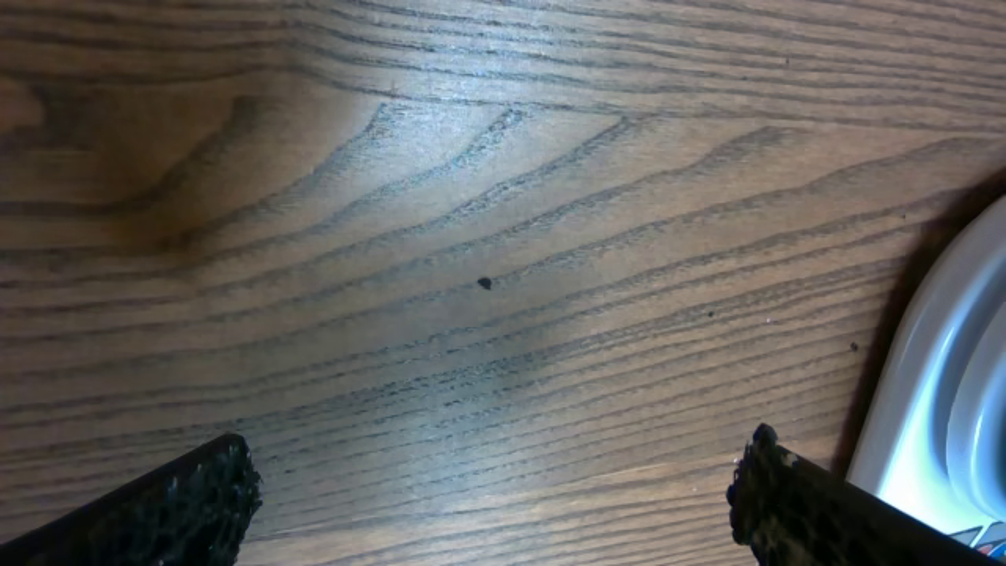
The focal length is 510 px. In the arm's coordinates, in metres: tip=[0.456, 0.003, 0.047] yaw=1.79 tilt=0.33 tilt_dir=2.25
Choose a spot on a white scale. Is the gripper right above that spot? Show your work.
White scale: pixel (931, 450)
Spot straight below the gripper: (446, 346)
Gap right in the image ≈ 0.189 m
Gap up in the image ≈ -0.062 m
Image right, in the arm's axes = (cos(yaw), sin(yaw)) = (cos(1.79), sin(1.79)) = (-0.217, 0.976)
Image up, in the arm's axes = (-sin(yaw), cos(yaw)) = (-0.976, -0.217)
Move = gap right × image right + gap up × image up = 0.189 × (-0.217, 0.976) + (-0.062) × (-0.976, -0.217) = (0.019, 0.198) m
New position = tip + move = (0.456, 0.003) + (0.019, 0.198) = (0.475, 0.201) m
Distance to move = √(0.019² + 0.198²) = 0.199 m
Lined up (within 0.02 m)? 0.199 ≥ 0.02, so no
